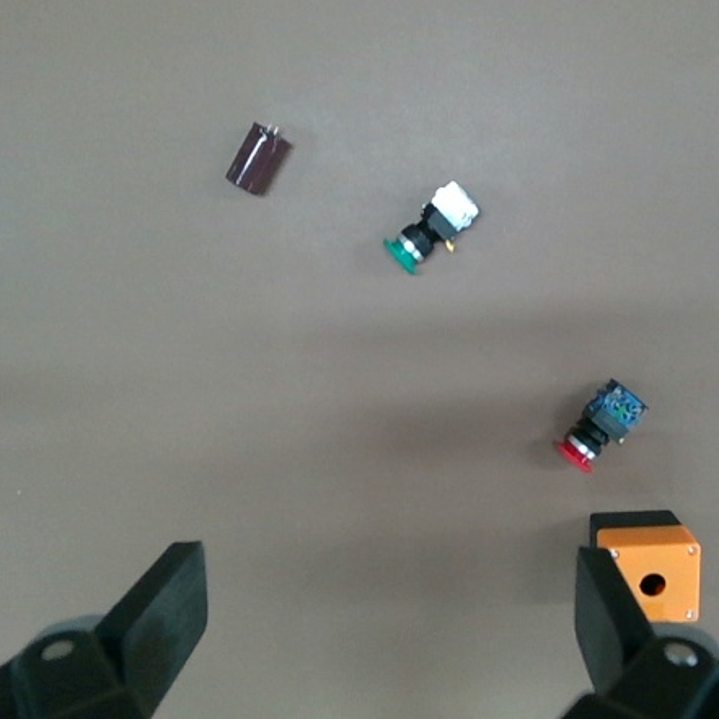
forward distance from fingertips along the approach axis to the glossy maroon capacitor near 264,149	36cm
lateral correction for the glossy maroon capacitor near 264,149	Left
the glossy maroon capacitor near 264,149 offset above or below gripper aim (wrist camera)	Up by 16cm
